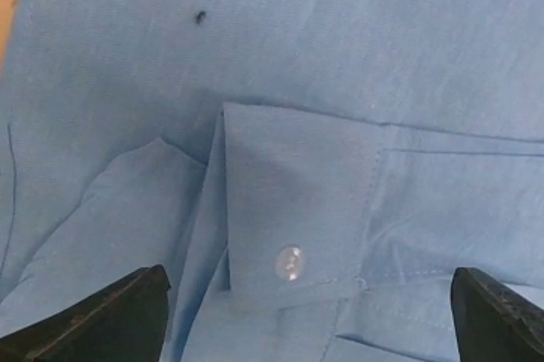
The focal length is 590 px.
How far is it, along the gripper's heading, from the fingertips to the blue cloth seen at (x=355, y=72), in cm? Around 7.7 centimeters
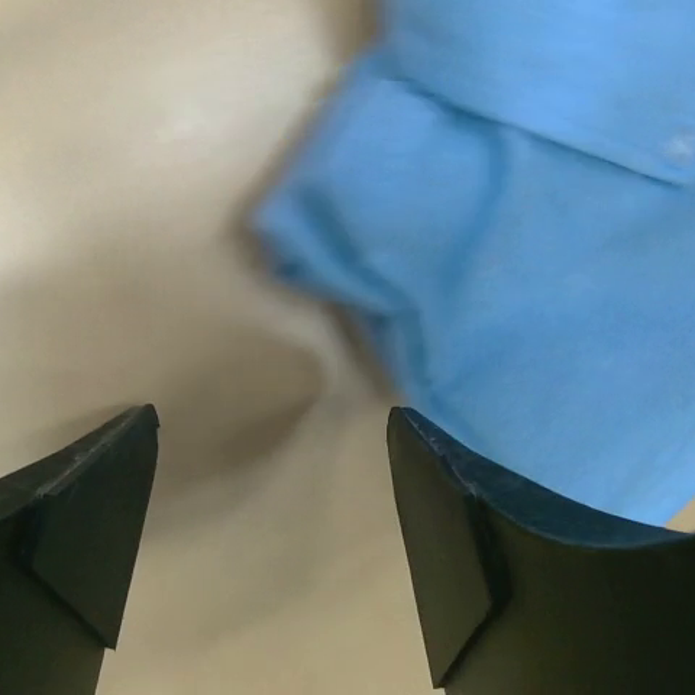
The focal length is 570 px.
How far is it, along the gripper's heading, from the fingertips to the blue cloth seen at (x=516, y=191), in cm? Around 5.3 centimeters
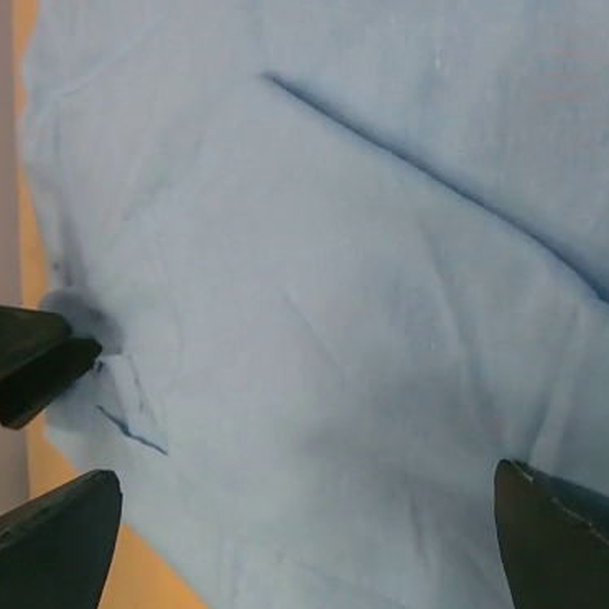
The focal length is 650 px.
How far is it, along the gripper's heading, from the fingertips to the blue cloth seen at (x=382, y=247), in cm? Around 6.0 centimeters
